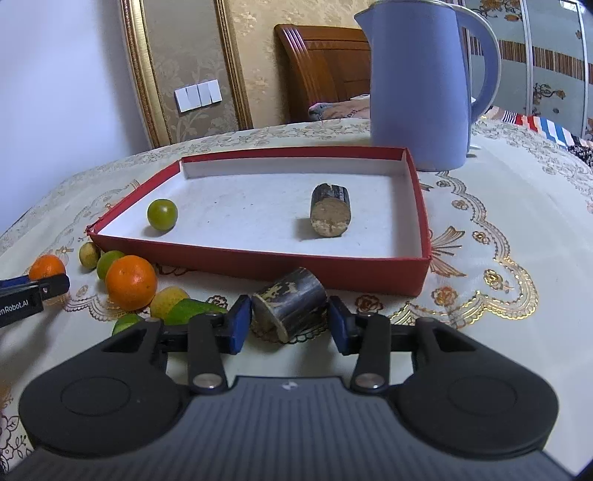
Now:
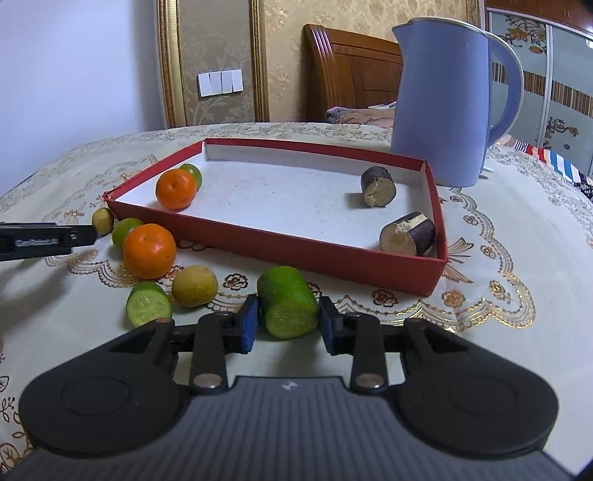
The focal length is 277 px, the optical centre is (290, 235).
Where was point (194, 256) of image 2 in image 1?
[176, 282]
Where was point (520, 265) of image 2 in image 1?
[517, 247]
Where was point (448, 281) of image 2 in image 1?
[438, 276]
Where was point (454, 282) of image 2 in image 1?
[445, 278]
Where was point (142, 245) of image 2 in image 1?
[122, 278]
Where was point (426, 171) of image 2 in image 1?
[407, 159]
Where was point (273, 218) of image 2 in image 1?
[251, 232]
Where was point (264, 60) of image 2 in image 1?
[238, 67]
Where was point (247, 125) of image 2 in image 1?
[227, 136]
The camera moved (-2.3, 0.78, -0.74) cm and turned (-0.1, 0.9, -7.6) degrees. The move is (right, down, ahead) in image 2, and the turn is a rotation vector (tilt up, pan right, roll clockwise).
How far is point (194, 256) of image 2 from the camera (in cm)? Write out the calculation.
Match in image 1: (176, 282)
Lens distortion: too large to triangulate
Depth by eye ≈ 21.7 cm
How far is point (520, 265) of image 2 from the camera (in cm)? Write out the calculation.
Match in image 1: (517, 247)
Lens distortion: too large to triangulate
Depth by eye ≈ 19.0 cm
